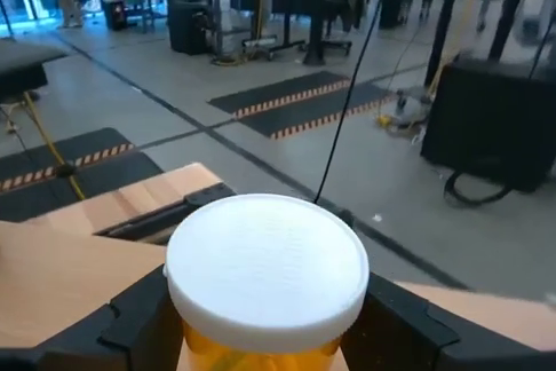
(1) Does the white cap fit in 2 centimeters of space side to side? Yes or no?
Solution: no
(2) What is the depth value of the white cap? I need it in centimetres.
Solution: 8.2
